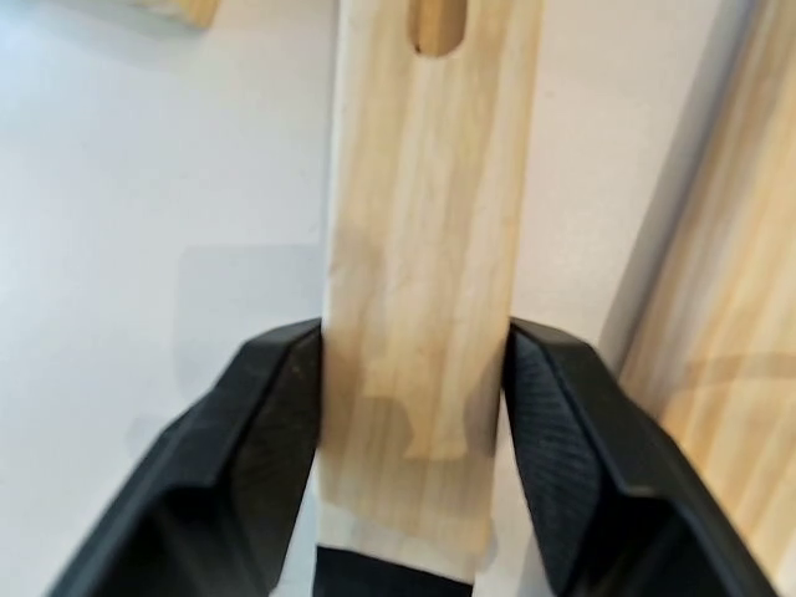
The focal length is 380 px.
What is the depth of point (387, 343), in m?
0.08
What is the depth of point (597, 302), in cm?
10.5
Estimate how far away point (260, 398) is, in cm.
6.2
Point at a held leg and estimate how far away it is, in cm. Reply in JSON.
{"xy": [428, 249], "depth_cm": 8.0}
